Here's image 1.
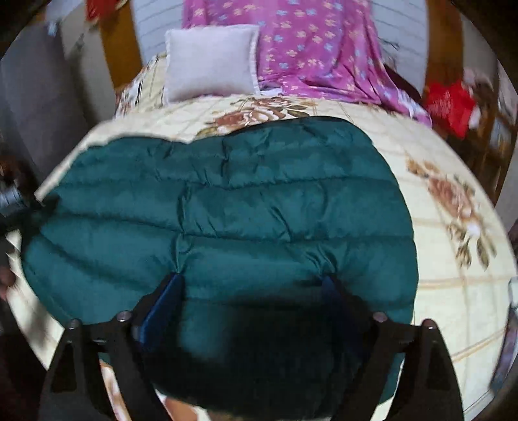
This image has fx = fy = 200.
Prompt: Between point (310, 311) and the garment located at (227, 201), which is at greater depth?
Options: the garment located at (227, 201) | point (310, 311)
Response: the garment located at (227, 201)

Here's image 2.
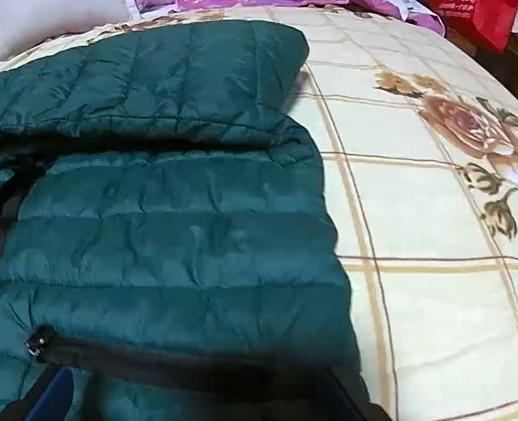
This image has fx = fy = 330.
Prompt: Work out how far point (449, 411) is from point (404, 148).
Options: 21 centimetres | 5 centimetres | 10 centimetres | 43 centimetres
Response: 21 centimetres

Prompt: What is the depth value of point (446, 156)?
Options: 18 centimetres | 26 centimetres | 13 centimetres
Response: 26 centimetres

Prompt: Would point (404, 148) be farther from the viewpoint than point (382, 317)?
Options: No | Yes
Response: Yes

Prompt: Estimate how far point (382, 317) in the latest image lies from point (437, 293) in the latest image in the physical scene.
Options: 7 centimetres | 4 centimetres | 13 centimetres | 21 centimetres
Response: 4 centimetres

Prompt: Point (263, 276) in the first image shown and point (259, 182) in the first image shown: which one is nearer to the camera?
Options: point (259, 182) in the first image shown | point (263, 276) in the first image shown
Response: point (263, 276) in the first image shown

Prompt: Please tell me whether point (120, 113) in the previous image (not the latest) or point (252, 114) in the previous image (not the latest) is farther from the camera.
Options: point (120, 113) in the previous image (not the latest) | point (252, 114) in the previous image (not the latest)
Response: point (120, 113) in the previous image (not the latest)

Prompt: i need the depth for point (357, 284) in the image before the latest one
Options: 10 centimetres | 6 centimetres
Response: 10 centimetres

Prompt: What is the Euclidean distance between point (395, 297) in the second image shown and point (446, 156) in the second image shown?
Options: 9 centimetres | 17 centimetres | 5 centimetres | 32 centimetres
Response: 17 centimetres

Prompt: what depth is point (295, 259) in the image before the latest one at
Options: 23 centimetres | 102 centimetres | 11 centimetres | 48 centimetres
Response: 11 centimetres

